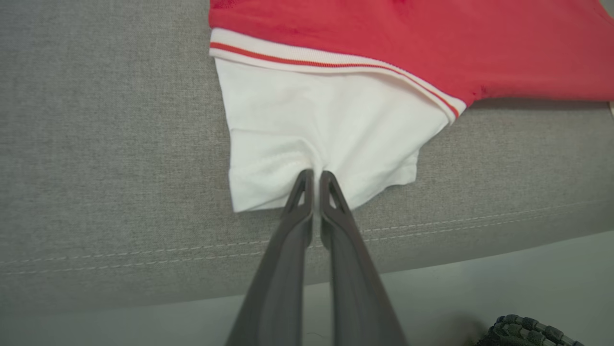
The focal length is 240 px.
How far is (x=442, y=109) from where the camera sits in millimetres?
147

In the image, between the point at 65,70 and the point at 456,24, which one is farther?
the point at 456,24

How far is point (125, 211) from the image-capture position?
12.2cm

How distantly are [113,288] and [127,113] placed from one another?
0.099 meters

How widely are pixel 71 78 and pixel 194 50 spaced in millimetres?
70

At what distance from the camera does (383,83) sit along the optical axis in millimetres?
148

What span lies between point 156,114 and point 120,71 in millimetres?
35

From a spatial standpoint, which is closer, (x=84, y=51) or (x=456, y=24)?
(x=84, y=51)

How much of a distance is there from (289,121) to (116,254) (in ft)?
0.394

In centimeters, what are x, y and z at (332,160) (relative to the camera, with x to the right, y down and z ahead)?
(1.4, -0.2, 12.6)

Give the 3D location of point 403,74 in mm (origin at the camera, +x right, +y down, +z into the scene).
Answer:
(61, -57, 146)

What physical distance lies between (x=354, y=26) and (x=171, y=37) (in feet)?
0.387

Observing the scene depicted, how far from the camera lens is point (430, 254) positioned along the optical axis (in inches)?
6.34

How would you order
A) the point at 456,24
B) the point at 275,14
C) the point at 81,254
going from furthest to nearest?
the point at 456,24 > the point at 275,14 > the point at 81,254

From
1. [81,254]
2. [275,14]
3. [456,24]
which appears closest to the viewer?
[81,254]

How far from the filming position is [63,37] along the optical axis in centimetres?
13.0

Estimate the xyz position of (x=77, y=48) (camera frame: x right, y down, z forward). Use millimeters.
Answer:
(-134, -68, 130)

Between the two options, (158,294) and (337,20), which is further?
(337,20)

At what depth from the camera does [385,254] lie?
6.02 inches

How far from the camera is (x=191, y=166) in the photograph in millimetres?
129

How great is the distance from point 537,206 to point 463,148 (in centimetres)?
8.9

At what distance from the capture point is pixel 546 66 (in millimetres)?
178

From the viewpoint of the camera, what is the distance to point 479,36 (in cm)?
17.6
